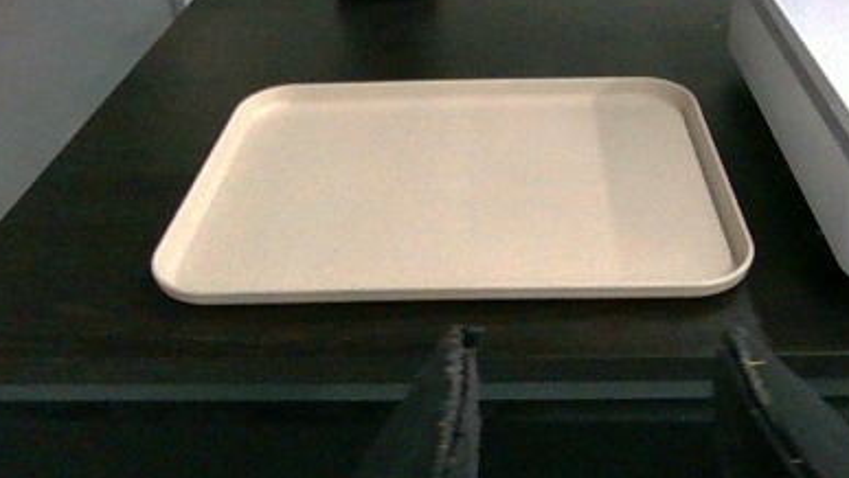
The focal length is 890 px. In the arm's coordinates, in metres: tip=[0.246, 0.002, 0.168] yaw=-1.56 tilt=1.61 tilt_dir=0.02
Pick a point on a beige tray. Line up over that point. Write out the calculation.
Beige tray: pixel (446, 185)
Going straight down, the gripper lands: below the image
Error right in the image ≈ -0.047 m
Error up in the image ≈ 0.367 m
Image right, in the arm's axes = (cos(yaw), sin(yaw)) = (cos(-1.56), sin(-1.56)) = (0.011, -1.000)
Image up, in the arm's axes = (-sin(yaw), cos(yaw)) = (1.000, 0.011)
Move = error right * image right + error up * image up = -0.047 * (0.011, -1.000) + 0.367 * (1.000, 0.011) = (0.366, 0.051) m
New position = tip + move = (0.246, 0.002) + (0.366, 0.051) = (0.612, 0.053) m
Distance to move = sqrt(0.366^2 + 0.051^2) = 0.370 m
Lined up already (within 0.02 m)? 0.370 >= 0.02, so no
